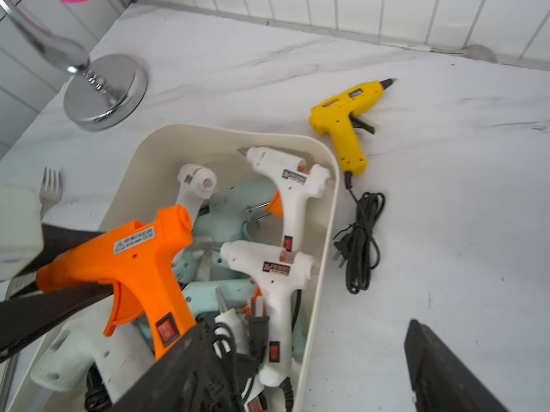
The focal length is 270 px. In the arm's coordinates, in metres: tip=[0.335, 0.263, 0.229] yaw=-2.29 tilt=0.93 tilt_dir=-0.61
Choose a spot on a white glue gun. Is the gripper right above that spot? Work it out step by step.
White glue gun: at (299, 186)
Going straight down, the gripper lands at: (338, 333)
Offset right in the picture ≈ -0.033 m
Offset up in the picture ≈ 0.130 m
Picture right, in the arm's axes = (cos(yaw), sin(yaw)) = (cos(-2.29), sin(-2.29)) = (-0.659, -0.752)
Picture up, in the arm's axes = (-sin(yaw), cos(yaw)) = (0.752, -0.659)
Move = offset right × picture right + offset up × picture up = -0.033 × (-0.659, -0.752) + 0.130 × (0.752, -0.659) = (0.120, -0.061) m
Goal = tip + move = (0.335, 0.263) + (0.120, -0.061) = (0.455, 0.202) m
Length of the move = √(0.120² + (-0.061)²) = 0.135 m
Lined up (within 0.02 m)? 0.135 ≥ 0.02, so no
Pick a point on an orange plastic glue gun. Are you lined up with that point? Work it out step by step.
Orange plastic glue gun: at (127, 259)
Going straight down, the gripper lands at: (338, 333)
Offset right in the picture ≈ -0.133 m
Offset up in the picture ≈ 0.041 m
Picture right, in the arm's axes = (cos(yaw), sin(yaw)) = (cos(-2.29), sin(-2.29)) = (-0.659, -0.752)
Picture up, in the arm's axes = (-sin(yaw), cos(yaw)) = (0.752, -0.659)
Move = offset right × picture right + offset up × picture up = -0.133 × (-0.659, -0.752) + 0.041 × (0.752, -0.659) = (0.118, 0.073) m
Goal = tip + move = (0.335, 0.263) + (0.118, 0.073) = (0.453, 0.336) m
Length of the move = √(0.118² + 0.073²) = 0.139 m
Lined up (within 0.02 m)? 0.139 ≥ 0.02, so no
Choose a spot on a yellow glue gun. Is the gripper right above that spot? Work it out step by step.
Yellow glue gun: at (333, 118)
Going straight down, the gripper lands at: (338, 333)
Offset right in the picture ≈ 0.004 m
Offset up in the picture ≈ 0.246 m
Picture right, in the arm's axes = (cos(yaw), sin(yaw)) = (cos(-2.29), sin(-2.29)) = (-0.659, -0.752)
Picture up, in the arm's axes = (-sin(yaw), cos(yaw)) = (0.752, -0.659)
Move = offset right × picture right + offset up × picture up = 0.004 × (-0.659, -0.752) + 0.246 × (0.752, -0.659) = (0.182, -0.165) m
Goal = tip + move = (0.335, 0.263) + (0.182, -0.165) = (0.517, 0.098) m
Length of the move = √(0.182² + (-0.165)²) = 0.246 m
Lined up (within 0.02 m)? 0.246 ≥ 0.02, so no
